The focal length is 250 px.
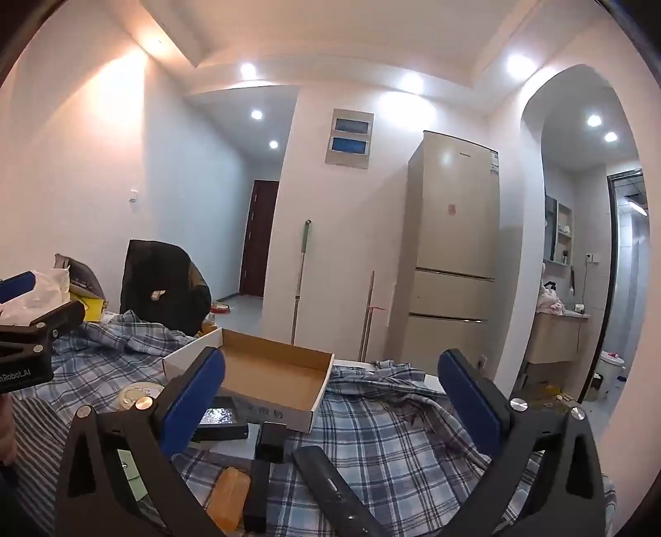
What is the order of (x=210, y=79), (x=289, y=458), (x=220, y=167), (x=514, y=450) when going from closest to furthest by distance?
1. (x=514, y=450)
2. (x=289, y=458)
3. (x=210, y=79)
4. (x=220, y=167)

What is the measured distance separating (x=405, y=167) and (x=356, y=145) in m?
0.407

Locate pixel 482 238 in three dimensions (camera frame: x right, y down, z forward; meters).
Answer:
(0.884, -0.214, 1.266)

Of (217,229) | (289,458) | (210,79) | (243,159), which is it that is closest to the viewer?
(289,458)

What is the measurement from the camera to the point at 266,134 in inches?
115.66

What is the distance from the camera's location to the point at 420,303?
1.322m

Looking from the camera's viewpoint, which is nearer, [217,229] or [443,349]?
[443,349]

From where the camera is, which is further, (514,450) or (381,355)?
(381,355)

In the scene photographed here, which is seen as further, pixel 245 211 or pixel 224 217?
pixel 245 211

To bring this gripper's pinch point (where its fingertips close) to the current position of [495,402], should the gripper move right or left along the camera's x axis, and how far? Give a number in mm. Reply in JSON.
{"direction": "right", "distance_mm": 54}

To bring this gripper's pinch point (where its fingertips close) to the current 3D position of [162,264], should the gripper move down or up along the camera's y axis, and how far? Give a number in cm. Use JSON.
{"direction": "up", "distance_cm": 10.9}

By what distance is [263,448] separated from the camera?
21.5 cm

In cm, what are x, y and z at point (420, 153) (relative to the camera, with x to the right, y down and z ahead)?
(55.4, -74.5, 134.6)

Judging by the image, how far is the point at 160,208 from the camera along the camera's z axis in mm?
2046

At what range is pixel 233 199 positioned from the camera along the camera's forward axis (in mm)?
3757

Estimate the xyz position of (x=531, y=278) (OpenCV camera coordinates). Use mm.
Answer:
(1373, 15, 1331)

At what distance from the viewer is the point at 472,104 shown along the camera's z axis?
5.234 ft

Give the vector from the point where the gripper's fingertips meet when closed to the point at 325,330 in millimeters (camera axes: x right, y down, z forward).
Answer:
(-28, 359, 1699)

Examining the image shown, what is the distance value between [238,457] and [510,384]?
197.1 cm

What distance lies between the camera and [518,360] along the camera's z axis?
1379 millimetres

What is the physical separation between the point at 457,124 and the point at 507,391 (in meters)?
2.205

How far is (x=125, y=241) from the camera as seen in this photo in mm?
1630

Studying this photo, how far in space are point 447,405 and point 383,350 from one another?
1.562m

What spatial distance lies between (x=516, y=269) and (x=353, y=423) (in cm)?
162.4

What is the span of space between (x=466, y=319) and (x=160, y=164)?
2.799 metres

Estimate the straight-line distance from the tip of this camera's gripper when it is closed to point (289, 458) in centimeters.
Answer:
20.2

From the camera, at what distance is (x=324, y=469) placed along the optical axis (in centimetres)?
20.7
